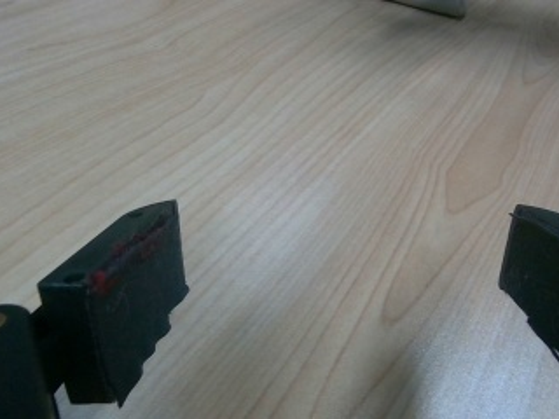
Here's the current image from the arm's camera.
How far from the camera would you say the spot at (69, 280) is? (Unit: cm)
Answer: Approx. 6.3 centimeters
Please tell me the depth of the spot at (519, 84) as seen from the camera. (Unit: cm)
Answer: Approx. 21.6 centimeters
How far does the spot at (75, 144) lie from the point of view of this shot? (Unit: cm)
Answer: Approx. 16.6 centimeters
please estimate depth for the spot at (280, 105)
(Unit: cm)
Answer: Approx. 19.1 centimeters
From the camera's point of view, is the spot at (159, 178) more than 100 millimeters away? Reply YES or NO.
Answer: YES
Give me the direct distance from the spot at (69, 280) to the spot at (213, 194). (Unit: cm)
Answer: Approx. 9.0 centimeters
